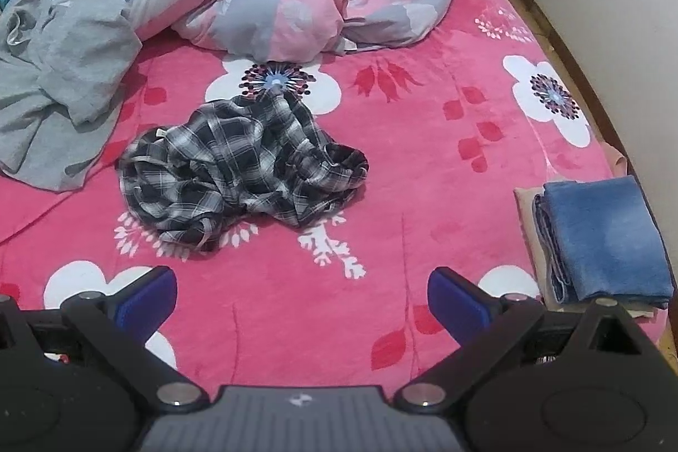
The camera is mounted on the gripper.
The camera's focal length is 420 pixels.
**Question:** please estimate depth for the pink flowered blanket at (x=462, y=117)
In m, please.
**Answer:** 0.735 metres

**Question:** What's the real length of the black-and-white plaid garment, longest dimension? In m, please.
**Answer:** 0.342 metres

